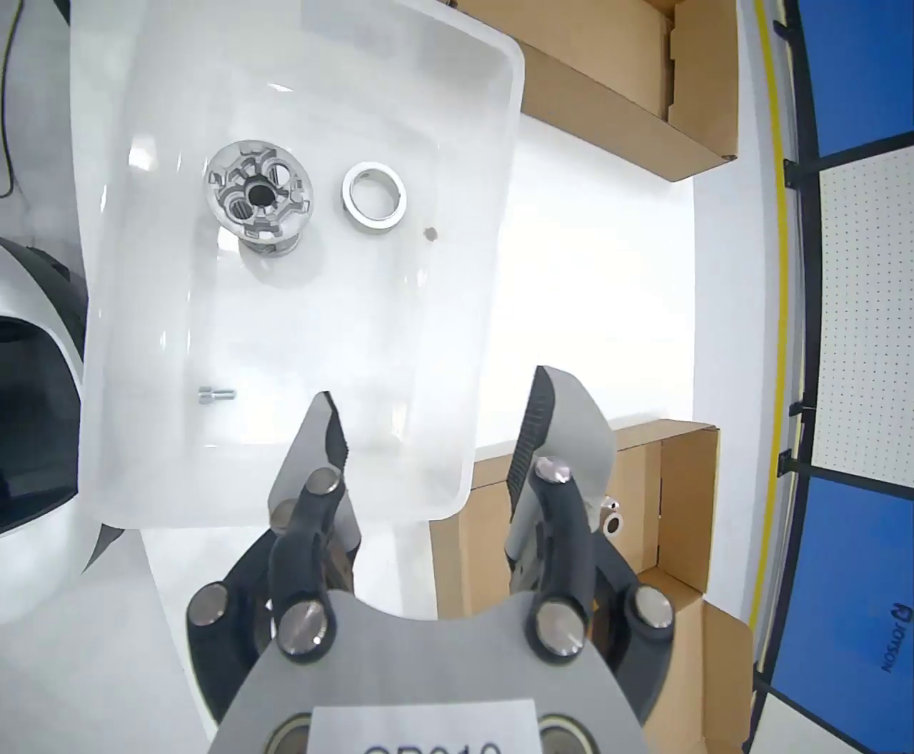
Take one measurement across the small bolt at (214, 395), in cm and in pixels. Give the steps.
Actual size: about 2.4 cm
Edge pixels: (198, 395), (235, 395)
Size in pixels = 235 - 198 = 37 px
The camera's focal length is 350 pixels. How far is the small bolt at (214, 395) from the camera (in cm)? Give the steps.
Depth = focal length * actual size / size in pixels = 350 * 2.4 / 37 = 22.7 cm
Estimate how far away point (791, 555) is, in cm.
145.4
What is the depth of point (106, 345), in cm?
16.1
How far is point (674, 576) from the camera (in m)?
0.397
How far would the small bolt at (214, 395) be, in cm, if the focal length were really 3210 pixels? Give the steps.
Depth = focal length * actual size / size in pixels = 3210 * 2.4 / 37 = 208.2 cm
